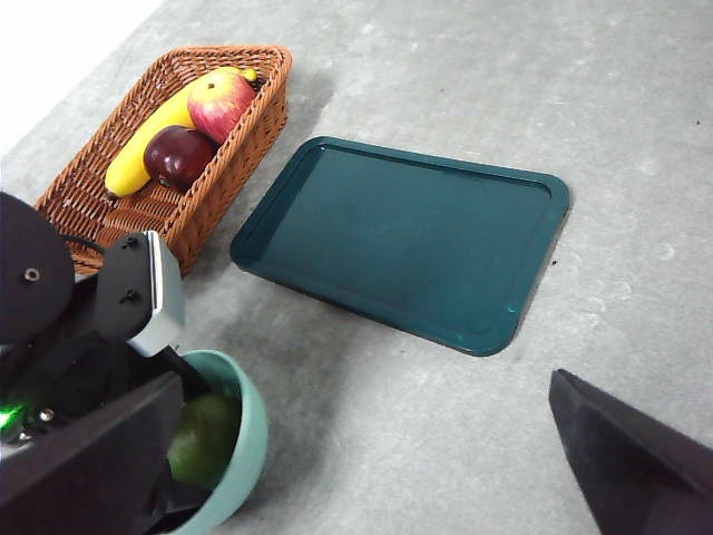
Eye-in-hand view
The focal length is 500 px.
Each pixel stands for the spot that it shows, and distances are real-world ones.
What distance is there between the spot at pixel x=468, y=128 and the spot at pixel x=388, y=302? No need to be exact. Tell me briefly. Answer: About 0.19 m apart.
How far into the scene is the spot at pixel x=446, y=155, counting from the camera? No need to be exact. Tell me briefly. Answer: Close to 0.46 m.
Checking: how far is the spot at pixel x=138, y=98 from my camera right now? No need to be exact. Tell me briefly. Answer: It's roughly 0.57 m from the lens.
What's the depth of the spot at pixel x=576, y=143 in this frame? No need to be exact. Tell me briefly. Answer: 0.42 m or so.
